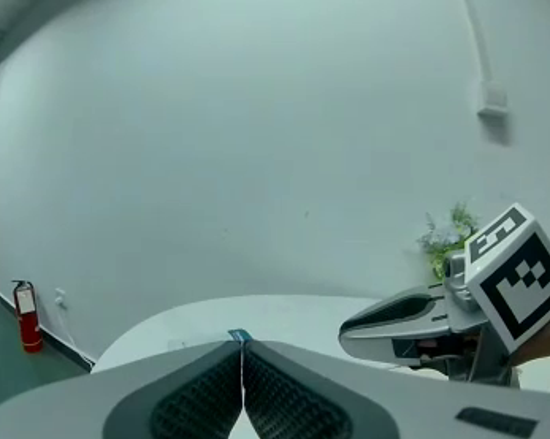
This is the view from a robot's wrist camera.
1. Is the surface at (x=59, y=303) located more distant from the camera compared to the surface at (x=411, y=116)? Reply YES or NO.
YES
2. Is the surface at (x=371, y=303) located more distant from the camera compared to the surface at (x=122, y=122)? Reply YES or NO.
NO
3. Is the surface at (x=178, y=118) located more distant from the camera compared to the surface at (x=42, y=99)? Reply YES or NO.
NO
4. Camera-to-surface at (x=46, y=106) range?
The surface at (x=46, y=106) sits about 931 millimeters away.
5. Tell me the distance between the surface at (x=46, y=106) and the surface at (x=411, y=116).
Approximately 1734 millimeters.
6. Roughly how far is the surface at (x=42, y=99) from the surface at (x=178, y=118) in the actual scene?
About 1107 millimeters, straight-line.
